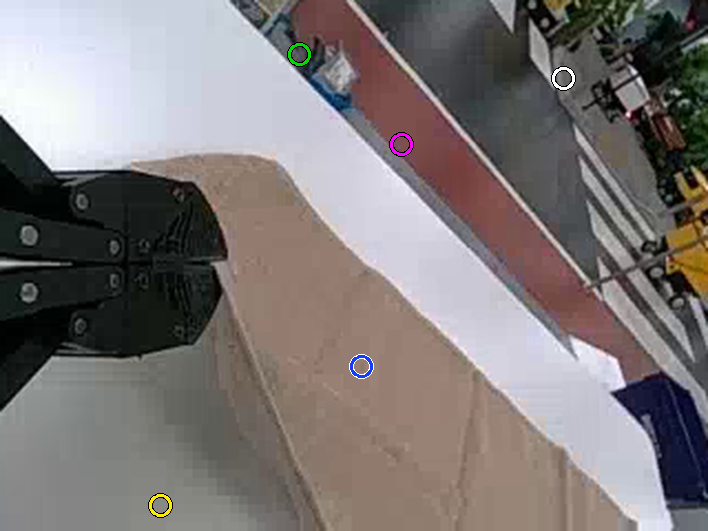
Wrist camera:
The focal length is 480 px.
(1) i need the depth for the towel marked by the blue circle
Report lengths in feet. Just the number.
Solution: 1.4
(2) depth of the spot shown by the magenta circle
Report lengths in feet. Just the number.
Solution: 8.2
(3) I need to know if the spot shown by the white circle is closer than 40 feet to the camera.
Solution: yes
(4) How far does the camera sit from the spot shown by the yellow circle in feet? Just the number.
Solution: 0.9
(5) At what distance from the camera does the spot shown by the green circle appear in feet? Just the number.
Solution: 7.2
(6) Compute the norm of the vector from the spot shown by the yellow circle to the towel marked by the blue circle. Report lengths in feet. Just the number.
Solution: 0.6
